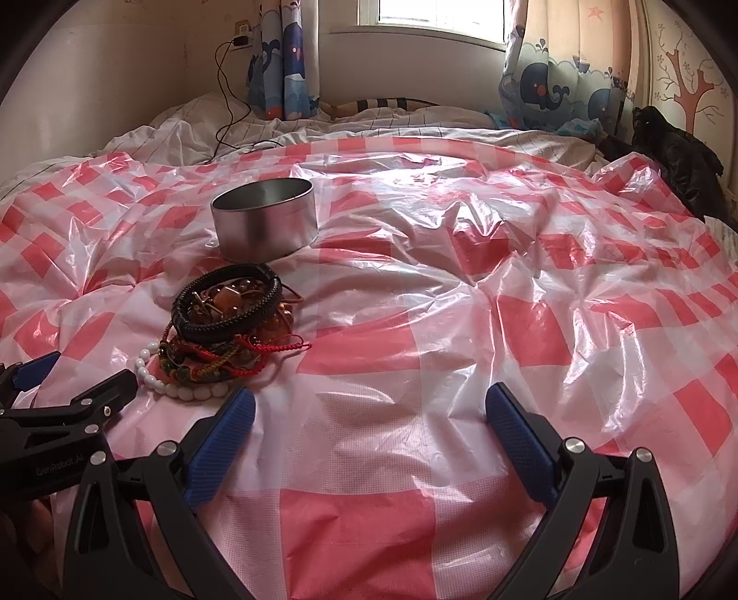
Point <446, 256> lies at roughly 22.1 centimeters from the camera.
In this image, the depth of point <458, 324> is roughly 15.5 centimeters.
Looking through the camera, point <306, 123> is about 74.0 centimeters away.
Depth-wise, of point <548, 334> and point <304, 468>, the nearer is point <304, 468>.
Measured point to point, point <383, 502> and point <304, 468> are 3.2 centimeters apart.
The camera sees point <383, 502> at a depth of 8.3 centimeters.
